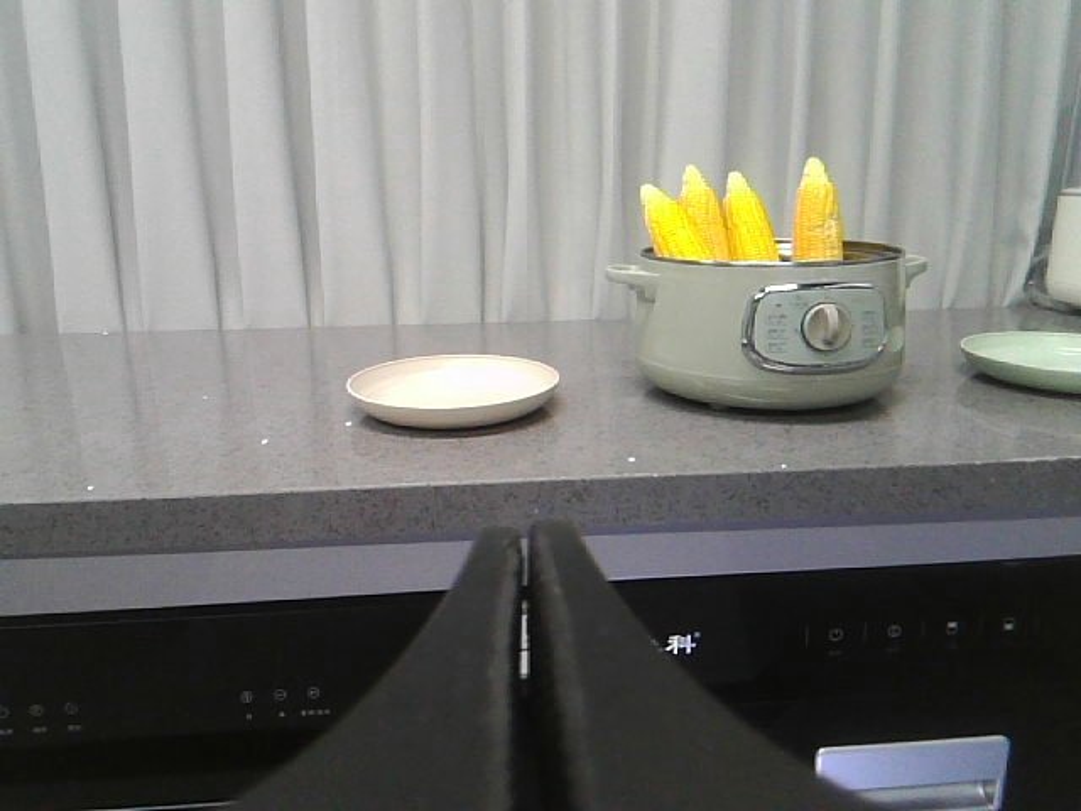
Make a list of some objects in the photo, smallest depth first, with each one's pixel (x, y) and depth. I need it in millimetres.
1. yellow corn cob: [673, 235], 793 mm
2. beige shallow bowl: [436, 391], 795 mm
3. yellow corn cob: [818, 220], 811 mm
4. yellow corn cob: [701, 205], 837 mm
5. yellow corn cob: [752, 237], 838 mm
6. light green plate: [1042, 360], 861 mm

